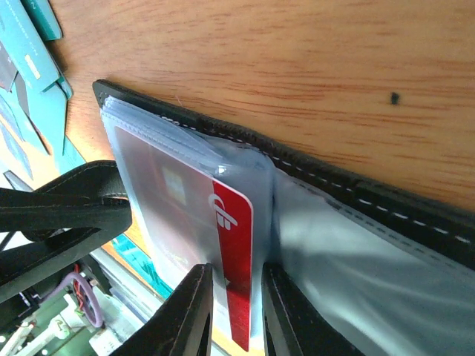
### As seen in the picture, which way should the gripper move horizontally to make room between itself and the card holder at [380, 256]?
left

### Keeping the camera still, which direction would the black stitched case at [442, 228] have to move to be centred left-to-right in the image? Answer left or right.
left

